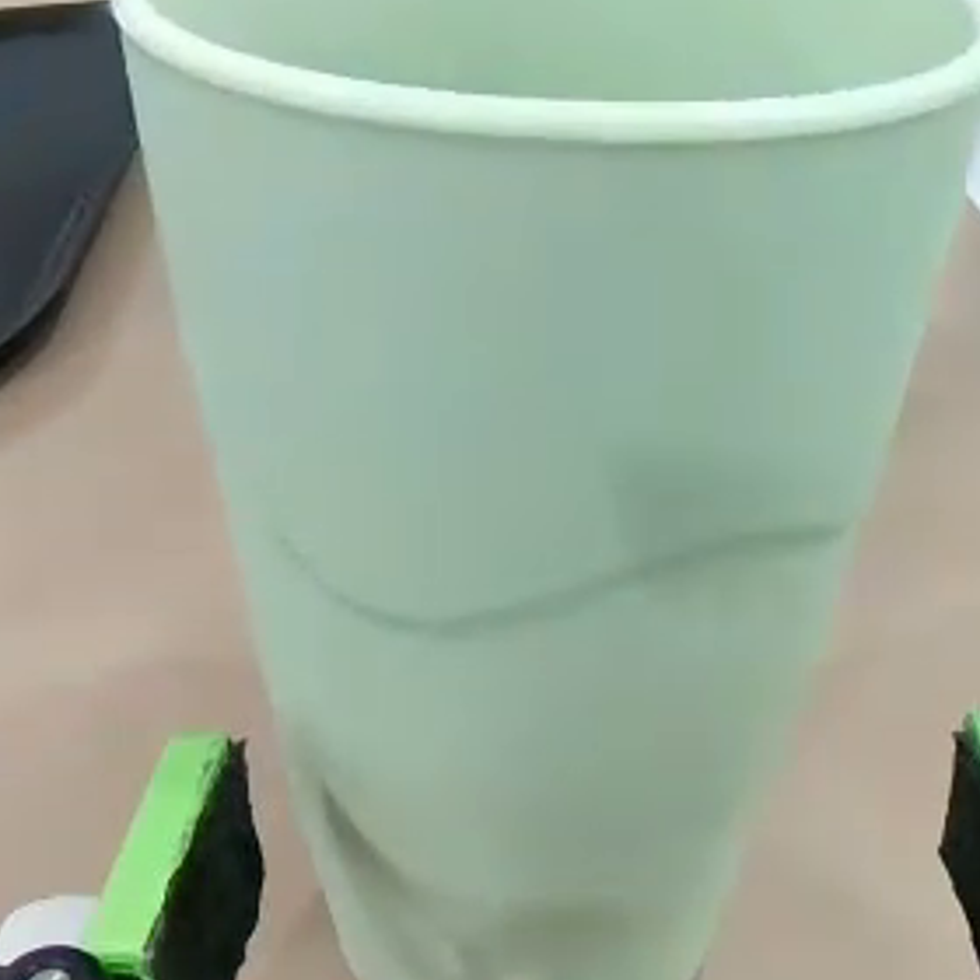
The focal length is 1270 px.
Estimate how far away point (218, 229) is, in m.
0.10
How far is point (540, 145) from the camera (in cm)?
8.5
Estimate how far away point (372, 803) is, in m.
0.14
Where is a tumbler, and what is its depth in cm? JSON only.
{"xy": [551, 453], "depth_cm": 10.3}
